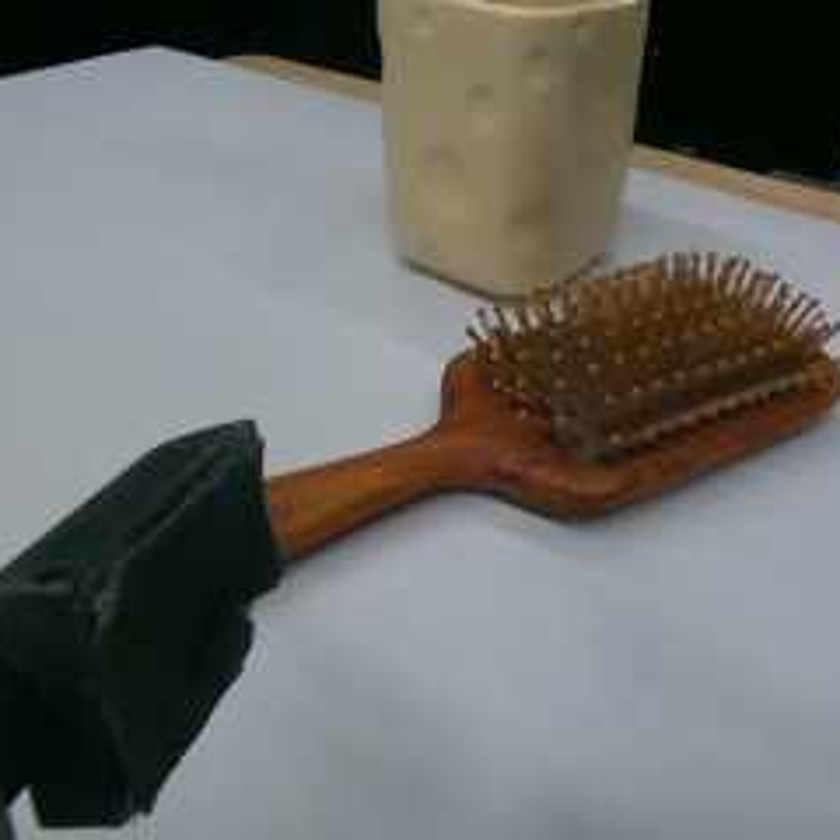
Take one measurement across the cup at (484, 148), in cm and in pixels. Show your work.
True span ≈ 9.7 cm
Opposite edges: (386, 148), (628, 148)
Span in pixels = 628 − 386 = 242 px
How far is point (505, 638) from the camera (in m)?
0.187
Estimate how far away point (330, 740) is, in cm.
16.5
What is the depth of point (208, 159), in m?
0.433
